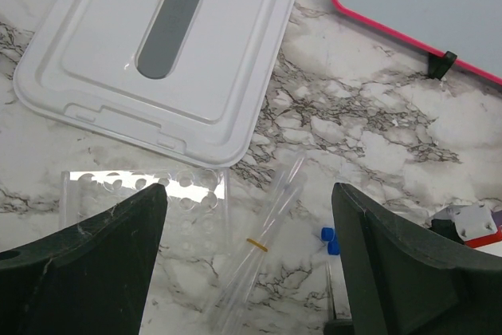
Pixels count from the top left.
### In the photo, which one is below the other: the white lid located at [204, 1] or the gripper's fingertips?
the gripper's fingertips

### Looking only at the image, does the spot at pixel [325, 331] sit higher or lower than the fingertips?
lower

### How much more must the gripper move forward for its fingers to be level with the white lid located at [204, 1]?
257mm

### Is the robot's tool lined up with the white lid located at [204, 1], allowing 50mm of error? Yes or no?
no

